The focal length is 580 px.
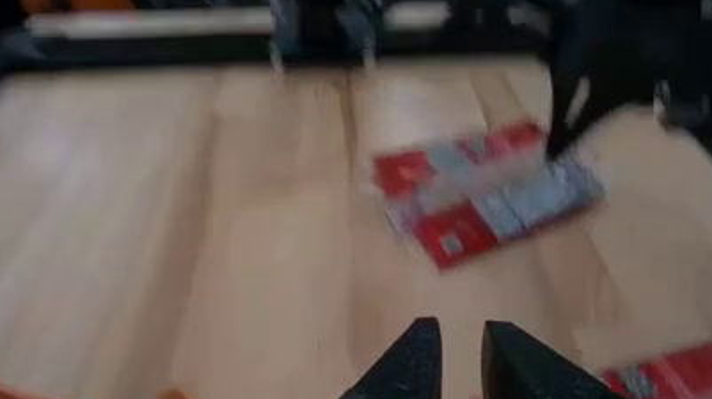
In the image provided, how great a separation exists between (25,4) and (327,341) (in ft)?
9.27

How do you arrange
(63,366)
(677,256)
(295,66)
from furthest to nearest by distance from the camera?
(295,66) → (677,256) → (63,366)

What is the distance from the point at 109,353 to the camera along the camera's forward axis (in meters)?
0.36

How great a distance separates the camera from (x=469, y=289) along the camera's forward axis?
0.39 meters

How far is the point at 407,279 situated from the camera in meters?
0.40

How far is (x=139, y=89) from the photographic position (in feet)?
2.15

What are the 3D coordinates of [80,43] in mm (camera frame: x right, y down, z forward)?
(-322, -182, 730)

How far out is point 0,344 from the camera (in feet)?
1.20

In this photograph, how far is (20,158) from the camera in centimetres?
55.0

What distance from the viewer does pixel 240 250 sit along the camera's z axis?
0.43m

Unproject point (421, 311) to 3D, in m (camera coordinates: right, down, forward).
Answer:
(0.043, 0.073, 0.370)

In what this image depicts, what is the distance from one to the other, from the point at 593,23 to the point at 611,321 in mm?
189

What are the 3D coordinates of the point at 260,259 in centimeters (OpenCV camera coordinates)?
(-6.8, 4.4, 42.0)

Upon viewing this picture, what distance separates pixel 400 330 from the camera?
1.177 feet

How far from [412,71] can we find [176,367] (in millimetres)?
440

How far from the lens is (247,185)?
0.50 m

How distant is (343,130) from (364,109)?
0.05 m

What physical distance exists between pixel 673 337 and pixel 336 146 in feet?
1.08

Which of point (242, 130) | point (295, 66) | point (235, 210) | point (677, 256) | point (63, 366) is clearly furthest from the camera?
point (295, 66)

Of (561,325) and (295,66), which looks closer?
(561,325)

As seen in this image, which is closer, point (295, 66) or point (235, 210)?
point (235, 210)

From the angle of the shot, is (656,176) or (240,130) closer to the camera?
(656,176)

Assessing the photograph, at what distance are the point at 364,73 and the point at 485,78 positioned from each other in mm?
136
